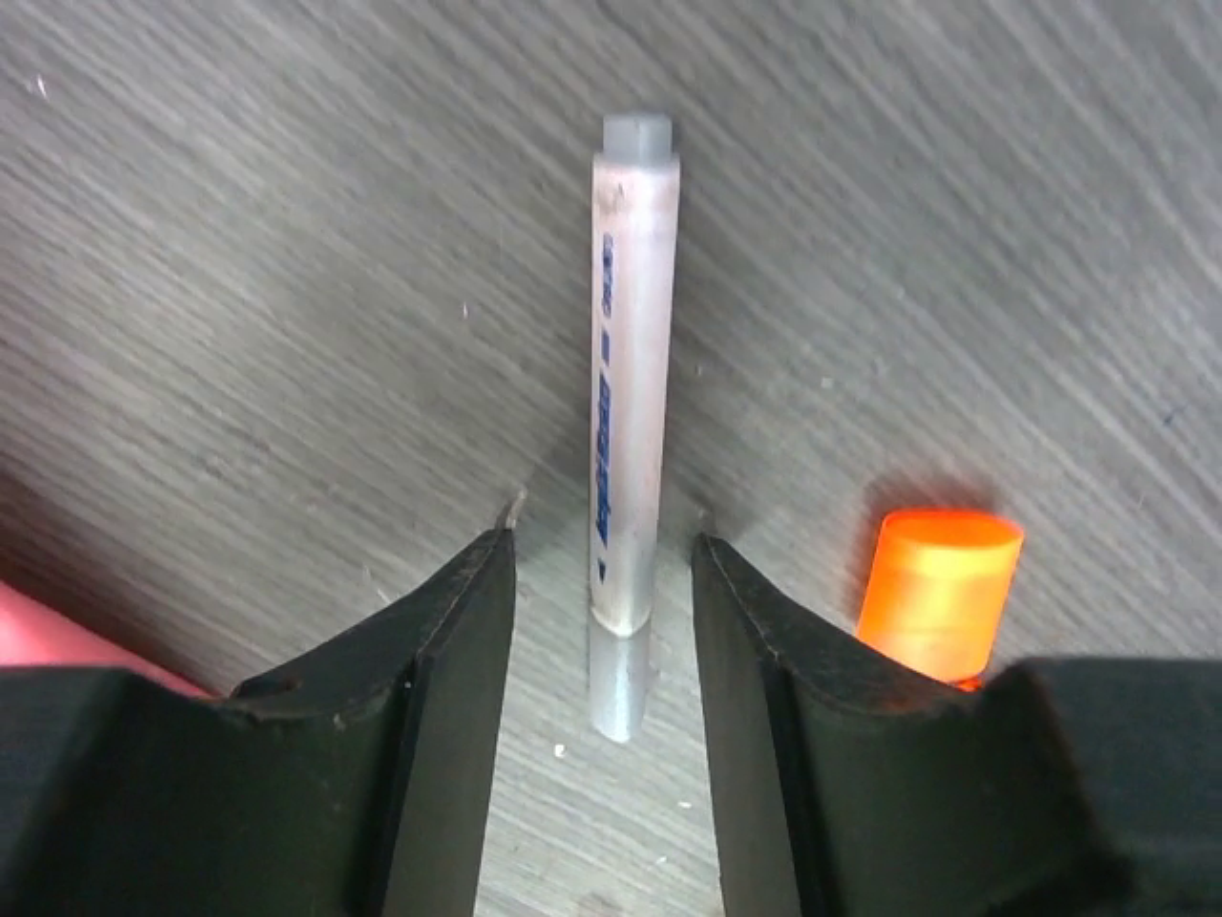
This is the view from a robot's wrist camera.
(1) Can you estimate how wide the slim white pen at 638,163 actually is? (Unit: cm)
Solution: 1.2
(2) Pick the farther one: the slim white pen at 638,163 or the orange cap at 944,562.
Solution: orange cap
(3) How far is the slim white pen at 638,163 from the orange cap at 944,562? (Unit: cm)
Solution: 8.8
